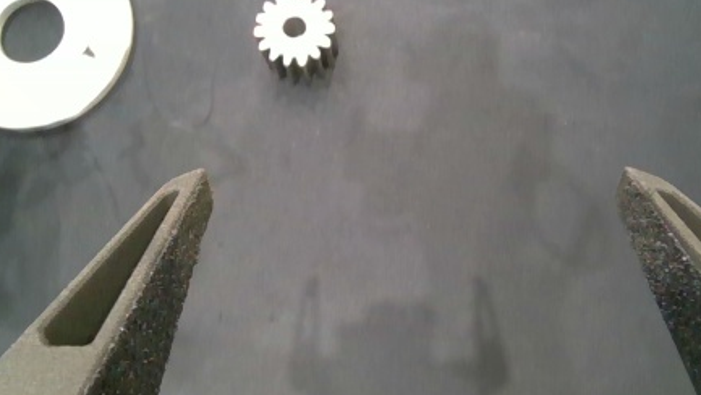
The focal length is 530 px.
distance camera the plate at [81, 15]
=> 369 mm
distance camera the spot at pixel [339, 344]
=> 322 mm
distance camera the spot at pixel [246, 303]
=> 330 mm
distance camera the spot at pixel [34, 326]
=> 80 mm
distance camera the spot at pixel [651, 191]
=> 110 mm
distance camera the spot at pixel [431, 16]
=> 356 mm
